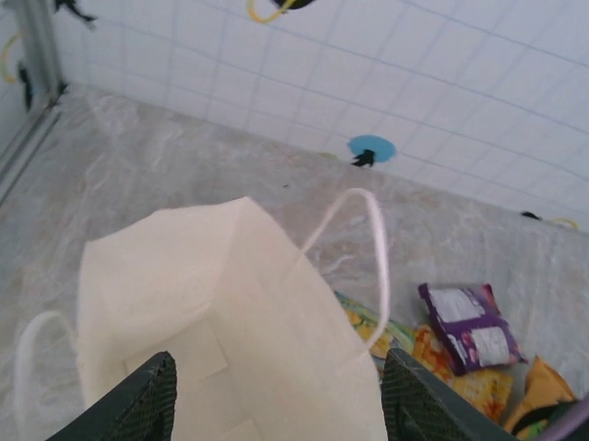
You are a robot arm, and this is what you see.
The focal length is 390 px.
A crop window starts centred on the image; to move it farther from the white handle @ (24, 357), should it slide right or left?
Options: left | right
right
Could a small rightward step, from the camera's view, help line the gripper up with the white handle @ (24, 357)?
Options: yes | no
no
